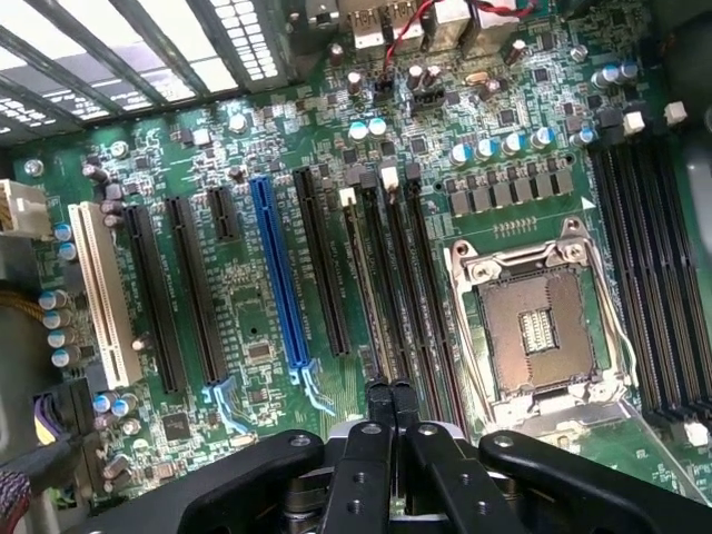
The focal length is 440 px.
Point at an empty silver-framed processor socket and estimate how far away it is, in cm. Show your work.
Pixel: (540, 327)
Edge pixels: (524, 247), (559, 408)
Size in the image = √((559 − 524)² + (408 − 247)²) = 165 px
Real size ≈ 8.0 cm
Depth = focal length × real size / size in the image = 440 × 8.0 / 165 = 21.3 cm
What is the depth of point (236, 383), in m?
0.21
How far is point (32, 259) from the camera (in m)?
0.21
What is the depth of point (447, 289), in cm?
21.5
